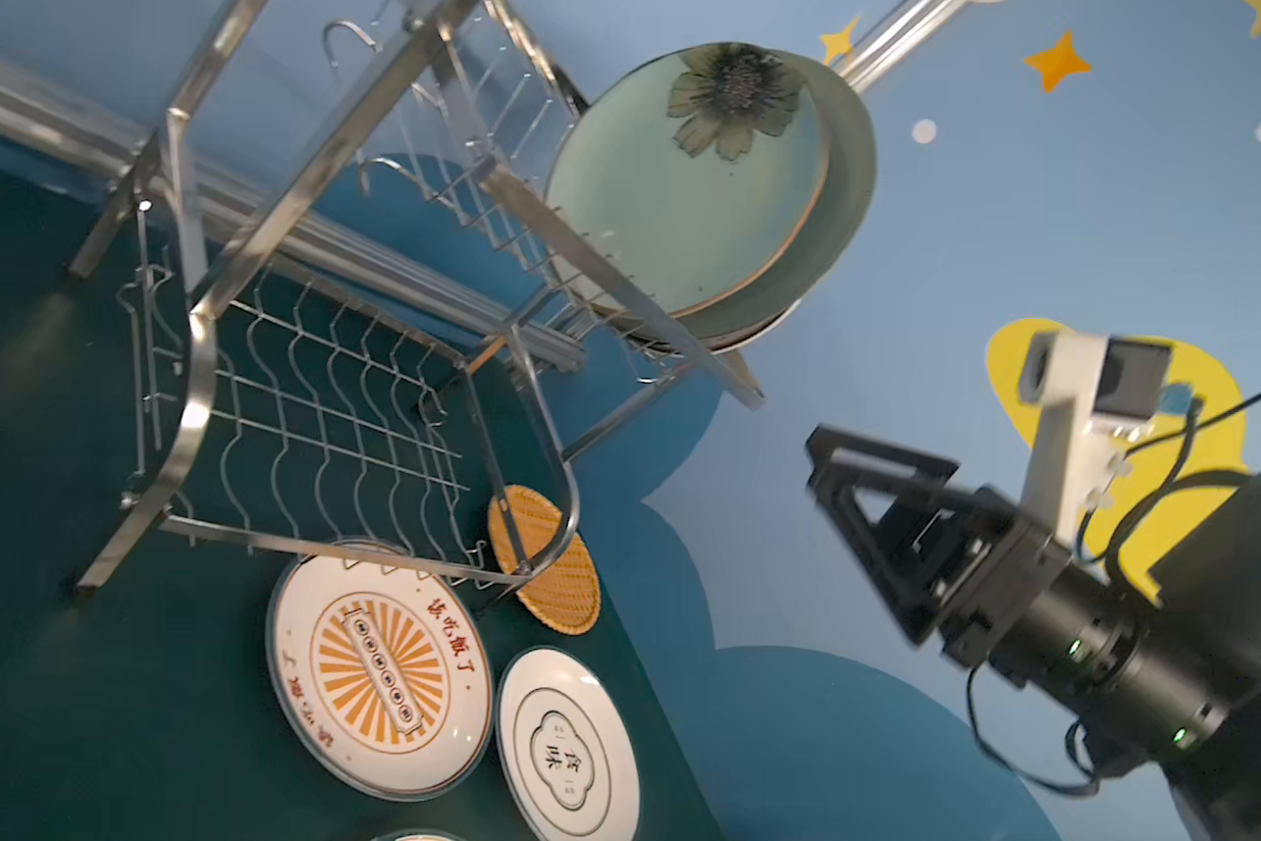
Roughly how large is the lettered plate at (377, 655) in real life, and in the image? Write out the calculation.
Physical size ≈ 16.5 cm
Edges: (365, 792), (390, 567)
Size in the image = √((390 − 365)² + (792 − 567)²) = 226 px
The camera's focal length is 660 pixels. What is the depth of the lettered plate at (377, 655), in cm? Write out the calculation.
Depth = focal length × physical size / size in the image = 660 × 16.5 / 226 = 48.2 cm
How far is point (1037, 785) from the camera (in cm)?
69.5
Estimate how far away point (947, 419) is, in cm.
74.8
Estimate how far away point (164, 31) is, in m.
0.436
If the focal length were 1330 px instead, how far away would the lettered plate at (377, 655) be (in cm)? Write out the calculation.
Depth = focal length × physical size / size in the image = 1330 × 16.5 / 226 = 97.1 cm
